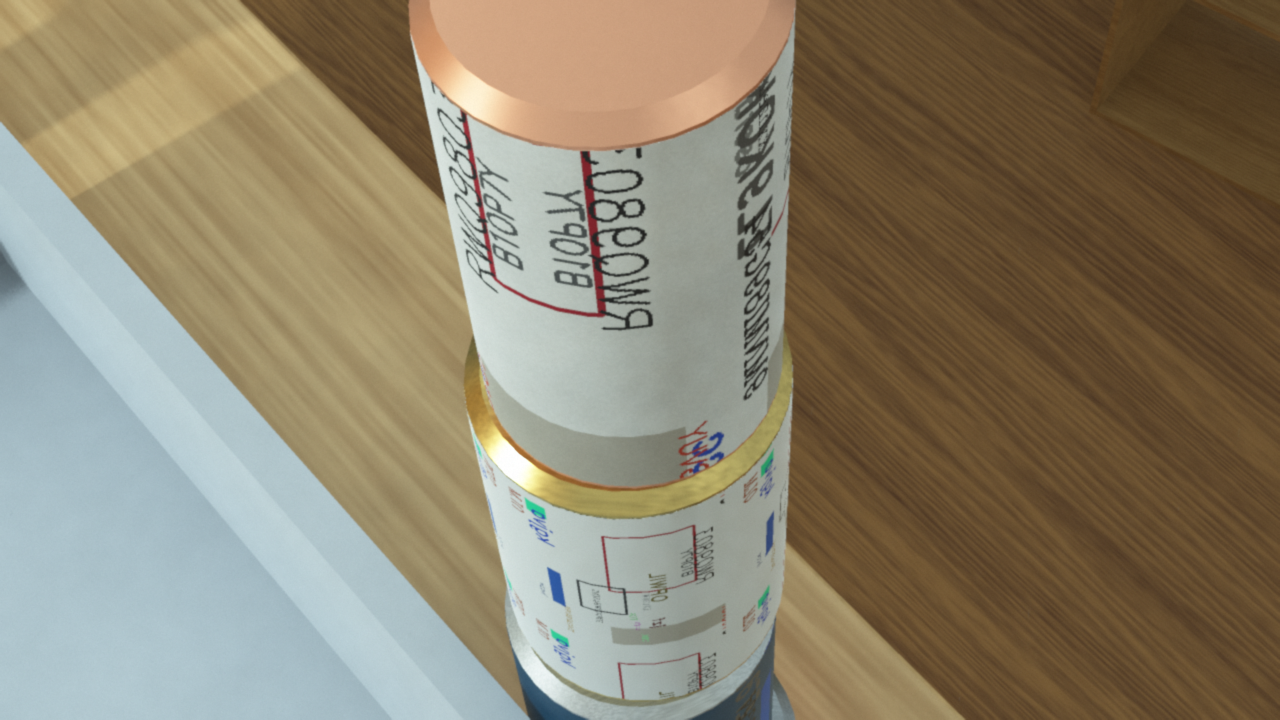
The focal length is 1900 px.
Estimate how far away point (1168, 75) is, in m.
1.93
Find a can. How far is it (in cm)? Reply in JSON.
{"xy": [617, 219], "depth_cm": 32.3}
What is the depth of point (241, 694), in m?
0.66
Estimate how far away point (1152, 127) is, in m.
1.90
